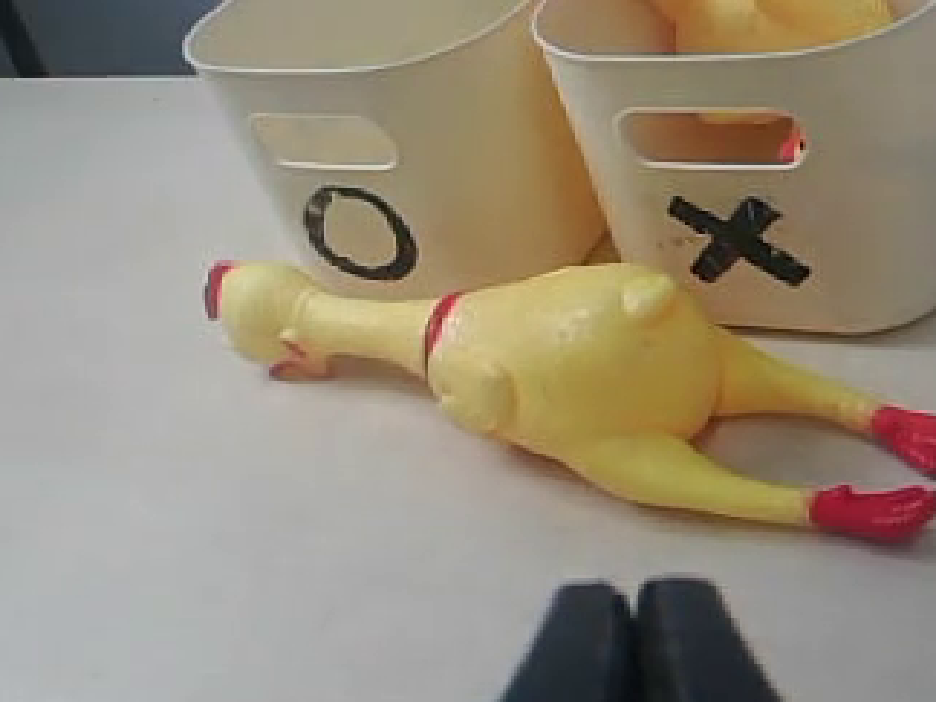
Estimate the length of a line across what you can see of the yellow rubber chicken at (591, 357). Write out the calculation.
Real span ≈ 8.2 cm
Endpoints: (556, 460), (625, 263)
Span in the image = √((625 − 556)² + (460 − 263)²) = 209 px
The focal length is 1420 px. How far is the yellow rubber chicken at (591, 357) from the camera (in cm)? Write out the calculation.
Depth = focal length × real span / span in the image = 1420 × 8.2 / 209 = 55.7 cm
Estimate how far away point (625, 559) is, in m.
0.535
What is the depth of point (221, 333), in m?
0.735
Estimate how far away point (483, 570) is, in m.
0.548
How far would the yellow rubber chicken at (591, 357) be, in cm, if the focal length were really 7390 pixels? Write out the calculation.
Depth = focal length × real span / span in the image = 7390 × 8.2 / 209 = 289.9 cm
